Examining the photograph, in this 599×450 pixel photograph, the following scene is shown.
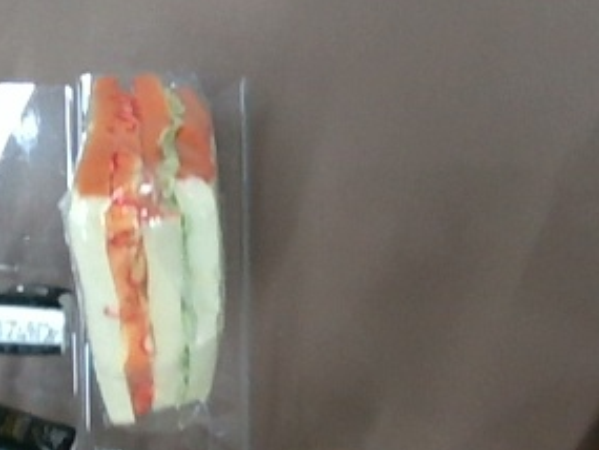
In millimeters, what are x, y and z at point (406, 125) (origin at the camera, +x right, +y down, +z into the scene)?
(68, -65, 533)

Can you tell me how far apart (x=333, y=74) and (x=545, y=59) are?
0.141 meters

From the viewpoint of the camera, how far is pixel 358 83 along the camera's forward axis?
1.724 feet

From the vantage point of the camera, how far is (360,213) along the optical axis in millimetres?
532

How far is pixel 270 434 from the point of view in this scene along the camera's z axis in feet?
1.741

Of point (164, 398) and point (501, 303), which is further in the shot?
point (501, 303)

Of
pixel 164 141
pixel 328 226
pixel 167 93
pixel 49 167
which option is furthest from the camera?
pixel 328 226

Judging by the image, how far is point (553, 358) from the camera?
0.562 metres

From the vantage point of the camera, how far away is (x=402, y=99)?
20.92 inches

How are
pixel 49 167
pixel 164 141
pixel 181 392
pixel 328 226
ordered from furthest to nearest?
pixel 328 226, pixel 49 167, pixel 181 392, pixel 164 141

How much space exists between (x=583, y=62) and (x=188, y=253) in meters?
0.371

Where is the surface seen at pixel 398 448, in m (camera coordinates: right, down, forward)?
(0.064, 0.148, 0.547)

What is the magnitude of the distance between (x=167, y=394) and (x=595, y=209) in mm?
339

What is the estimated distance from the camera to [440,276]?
0.544 m

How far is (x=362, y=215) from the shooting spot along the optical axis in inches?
20.94

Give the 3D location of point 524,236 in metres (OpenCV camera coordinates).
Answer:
(0.146, 0.007, 0.552)

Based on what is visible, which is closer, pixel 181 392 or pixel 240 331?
pixel 181 392

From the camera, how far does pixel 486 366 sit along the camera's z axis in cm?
55.4

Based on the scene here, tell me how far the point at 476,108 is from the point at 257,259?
17.3cm

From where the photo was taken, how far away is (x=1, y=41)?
483mm

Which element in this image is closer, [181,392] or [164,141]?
[164,141]

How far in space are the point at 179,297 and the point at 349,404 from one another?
27.0 cm

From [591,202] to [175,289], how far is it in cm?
35.9
